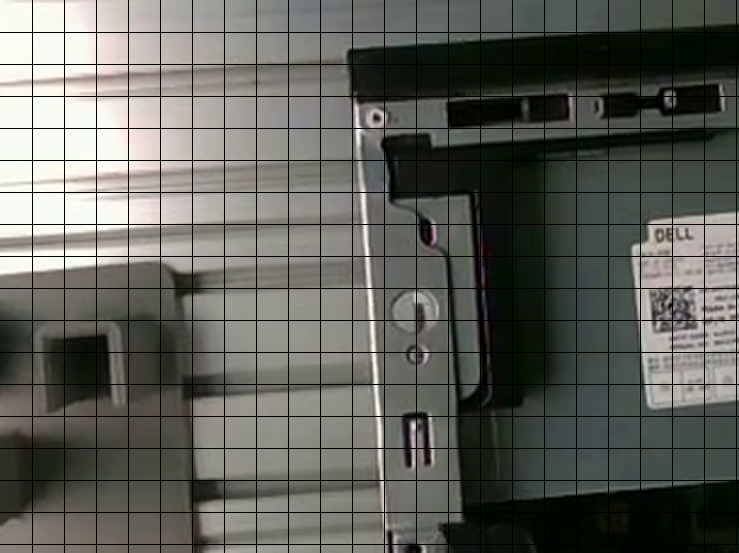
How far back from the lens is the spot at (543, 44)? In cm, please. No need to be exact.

About 20 cm.

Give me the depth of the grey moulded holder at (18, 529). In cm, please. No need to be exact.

About 38 cm.

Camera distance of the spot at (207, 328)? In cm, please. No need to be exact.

I'd say 38 cm.

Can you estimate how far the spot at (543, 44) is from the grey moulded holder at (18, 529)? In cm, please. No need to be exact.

My estimate is 28 cm.

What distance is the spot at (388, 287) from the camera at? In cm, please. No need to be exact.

The spot at (388, 287) sits about 20 cm away.

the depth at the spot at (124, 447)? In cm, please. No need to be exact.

I'd say 38 cm.

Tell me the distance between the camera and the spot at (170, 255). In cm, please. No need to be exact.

Close to 38 cm.

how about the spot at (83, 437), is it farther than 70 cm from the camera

No.

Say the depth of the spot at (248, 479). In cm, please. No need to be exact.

Approximately 38 cm.

